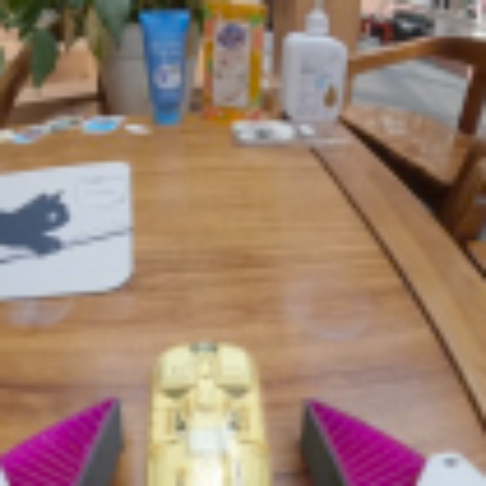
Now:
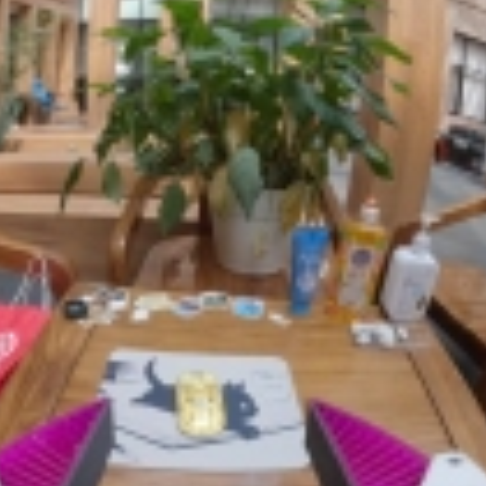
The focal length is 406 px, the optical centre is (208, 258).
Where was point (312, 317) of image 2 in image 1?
[183, 123]
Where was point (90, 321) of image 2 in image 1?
out of view
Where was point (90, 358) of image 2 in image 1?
out of view
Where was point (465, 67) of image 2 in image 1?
out of view
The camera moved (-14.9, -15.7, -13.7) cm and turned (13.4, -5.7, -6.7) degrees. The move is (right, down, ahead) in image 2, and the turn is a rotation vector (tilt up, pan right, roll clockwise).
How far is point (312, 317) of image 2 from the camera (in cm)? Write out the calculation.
Match in image 1: (183, 123)
Lens distortion: too large to triangulate
Depth by eye ≈ 69.4 cm
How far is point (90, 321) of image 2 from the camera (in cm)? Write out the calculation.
Match in image 1: out of view, so can't triangulate
Depth by eye ≈ 63.8 cm
